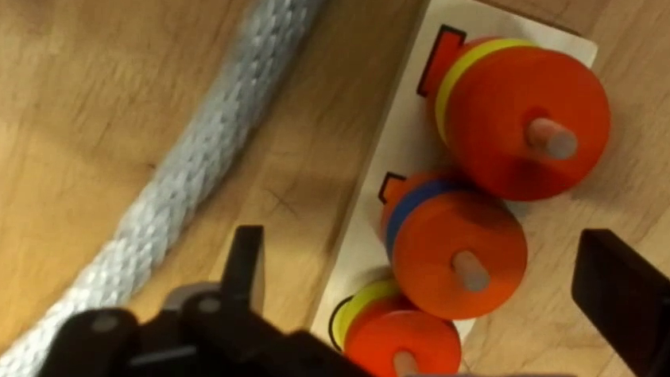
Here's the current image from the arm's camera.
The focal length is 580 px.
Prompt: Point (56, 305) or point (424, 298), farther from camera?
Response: Point (56, 305)

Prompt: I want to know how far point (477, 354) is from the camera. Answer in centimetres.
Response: 22.5cm

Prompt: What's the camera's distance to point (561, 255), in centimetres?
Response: 21.3cm

